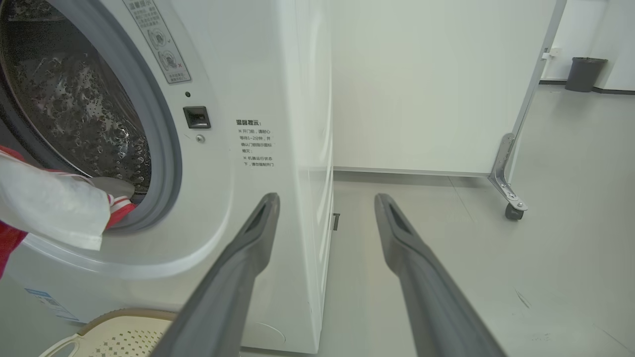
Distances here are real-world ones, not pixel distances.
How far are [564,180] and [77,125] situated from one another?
150.6 centimetres

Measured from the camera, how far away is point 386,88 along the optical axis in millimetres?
735

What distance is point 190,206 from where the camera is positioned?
0.28m

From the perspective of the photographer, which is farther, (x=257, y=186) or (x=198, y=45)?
(x=257, y=186)

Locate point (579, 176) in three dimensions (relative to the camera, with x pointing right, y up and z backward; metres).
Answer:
(1.059, -0.006, -0.931)

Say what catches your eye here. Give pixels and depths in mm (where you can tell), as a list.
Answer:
- dark bin (587, 74)
- caster (511, 212): 730 mm

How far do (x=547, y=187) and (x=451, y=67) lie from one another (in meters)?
0.63

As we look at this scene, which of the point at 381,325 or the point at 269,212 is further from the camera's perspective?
the point at 381,325

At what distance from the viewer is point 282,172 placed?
0.732 feet

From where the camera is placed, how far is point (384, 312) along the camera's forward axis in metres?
0.51

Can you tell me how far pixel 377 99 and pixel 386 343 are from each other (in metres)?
0.64

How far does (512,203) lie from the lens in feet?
2.38

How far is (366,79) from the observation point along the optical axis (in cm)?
73.0

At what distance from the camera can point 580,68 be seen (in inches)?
79.80

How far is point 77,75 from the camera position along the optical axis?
0.47 metres

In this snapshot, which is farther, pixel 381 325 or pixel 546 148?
pixel 546 148

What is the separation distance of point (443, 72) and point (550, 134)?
43.77 inches

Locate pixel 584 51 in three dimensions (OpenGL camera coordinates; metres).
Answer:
(2.454, 1.130, -2.071)
